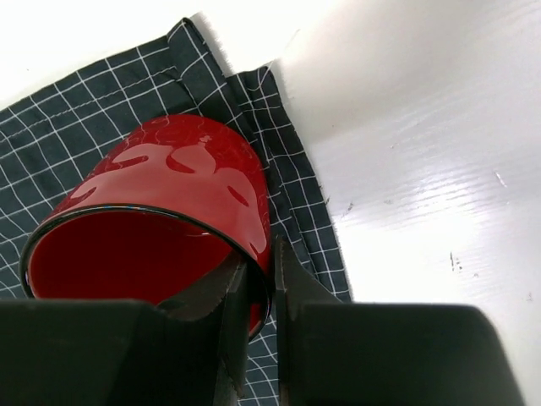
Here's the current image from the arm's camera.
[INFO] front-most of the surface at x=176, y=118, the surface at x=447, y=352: The surface at x=447, y=352
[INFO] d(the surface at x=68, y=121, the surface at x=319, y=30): 14.6 centimetres
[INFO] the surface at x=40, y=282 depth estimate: 12.3 centimetres
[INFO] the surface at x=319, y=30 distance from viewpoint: 15.6 centimetres
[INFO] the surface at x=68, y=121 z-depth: 18.5 centimetres
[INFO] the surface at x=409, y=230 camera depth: 19.6 centimetres
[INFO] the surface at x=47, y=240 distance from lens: 12.2 centimetres
